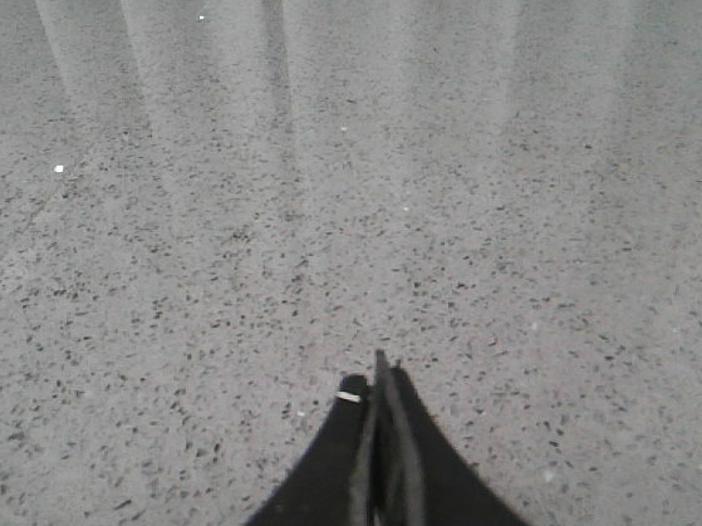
distant one of point (72, 388), point (623, 160):
Point (623, 160).
depth of point (75, 423):
0.17 meters.
dist point (72, 388) to point (382, 369):
0.11 meters.
farther from viewpoint point (456, 261) vs point (431, 20):
Point (431, 20).
